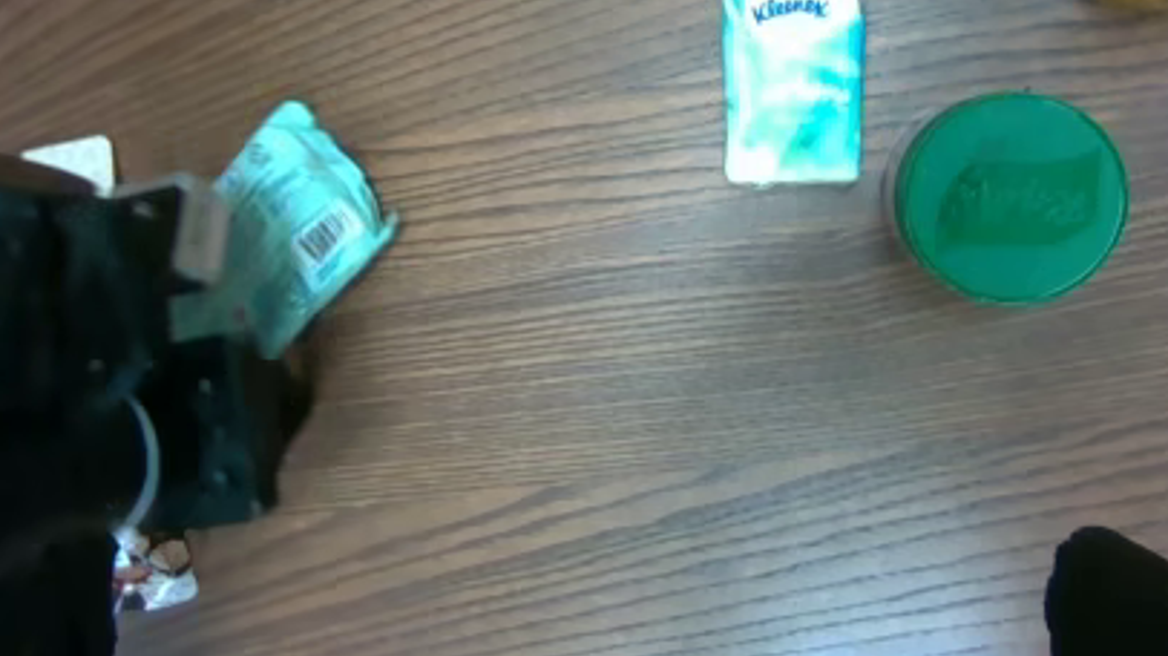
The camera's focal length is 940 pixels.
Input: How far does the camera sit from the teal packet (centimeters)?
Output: around 40.8 centimeters
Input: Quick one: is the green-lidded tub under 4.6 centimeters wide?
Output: no
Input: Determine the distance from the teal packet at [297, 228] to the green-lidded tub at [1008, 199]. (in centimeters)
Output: around 28.6 centimeters
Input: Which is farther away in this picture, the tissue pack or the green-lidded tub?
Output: the tissue pack
